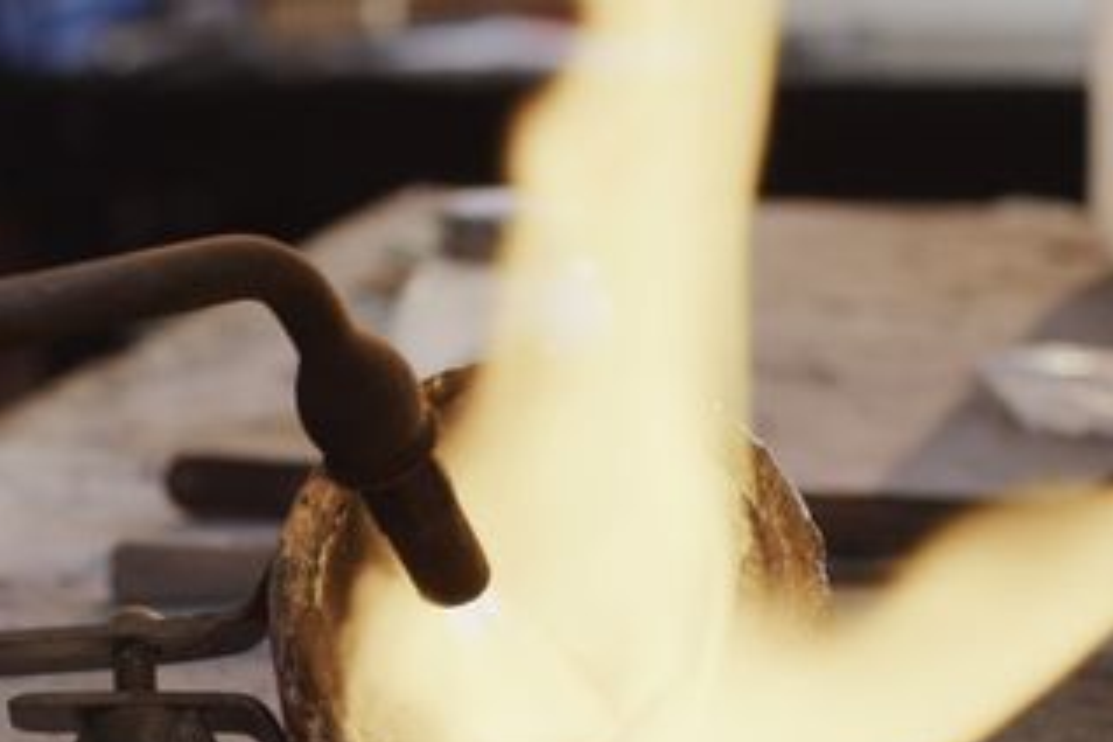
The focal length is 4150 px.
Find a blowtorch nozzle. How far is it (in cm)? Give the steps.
Pixel: (393, 463)
Endpoints: (330, 351), (467, 600)
Size in the image = √((467 − 330)² + (600 − 351)²) = 284 px
Physical size ≈ 3.5 cm
Depth = focal length × physical size ÷ size in the image = 4150 × 3.5 ÷ 284 = 51.1 cm
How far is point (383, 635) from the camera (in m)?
0.567
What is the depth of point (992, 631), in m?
0.723
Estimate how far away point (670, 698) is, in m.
0.576
